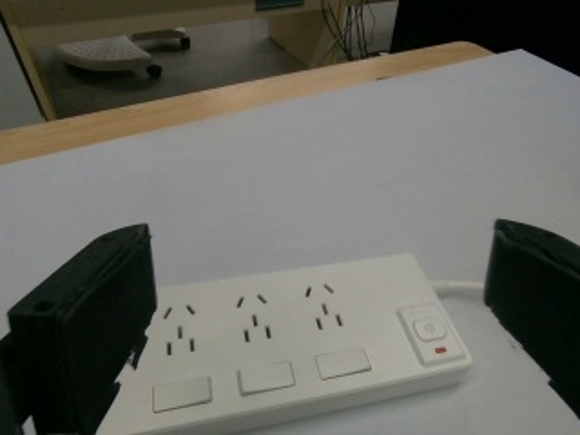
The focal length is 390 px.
- Of point [428, 352] and point [249, 187], which is a longer way from the camera?
- Point [249, 187].
- Of point [374, 191] and the switches located at [428, 332], which is a longer way from the camera?
- Point [374, 191].
- Of point [75, 182] and point [51, 383], which is a longer way from the camera?
- Point [75, 182].
